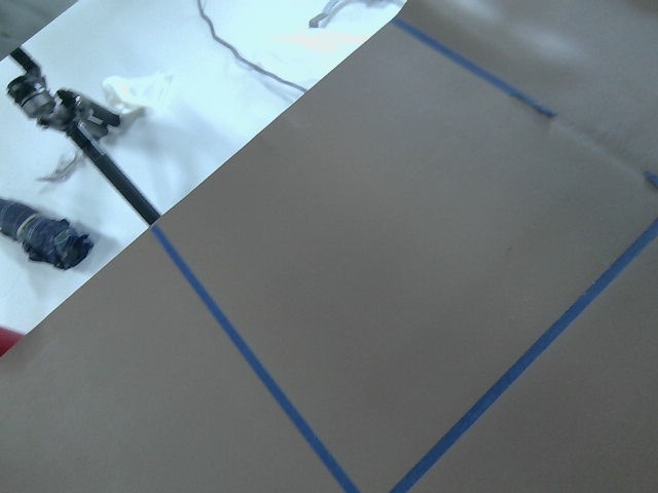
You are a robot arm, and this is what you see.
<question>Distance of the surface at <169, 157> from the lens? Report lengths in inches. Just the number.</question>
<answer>31</answer>
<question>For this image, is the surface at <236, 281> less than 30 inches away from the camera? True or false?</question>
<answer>true</answer>
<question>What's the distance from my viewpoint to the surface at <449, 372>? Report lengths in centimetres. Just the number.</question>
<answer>43</answer>
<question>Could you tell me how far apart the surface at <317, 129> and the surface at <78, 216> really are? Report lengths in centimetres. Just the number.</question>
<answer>45</answer>
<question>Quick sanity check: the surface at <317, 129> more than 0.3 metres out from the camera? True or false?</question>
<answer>true</answer>
